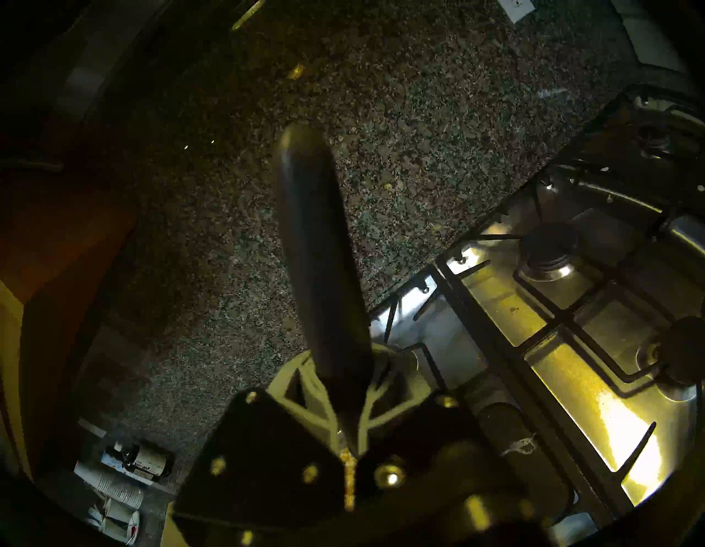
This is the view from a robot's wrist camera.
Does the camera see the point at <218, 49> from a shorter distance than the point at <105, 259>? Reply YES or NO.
YES
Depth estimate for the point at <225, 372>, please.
64.4 cm
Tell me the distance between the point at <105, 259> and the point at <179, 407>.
49.5 cm
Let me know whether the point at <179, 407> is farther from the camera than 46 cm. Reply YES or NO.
YES
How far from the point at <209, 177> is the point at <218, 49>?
20.0 cm
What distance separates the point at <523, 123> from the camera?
44.5 cm
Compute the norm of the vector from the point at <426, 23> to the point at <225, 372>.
82.3 cm
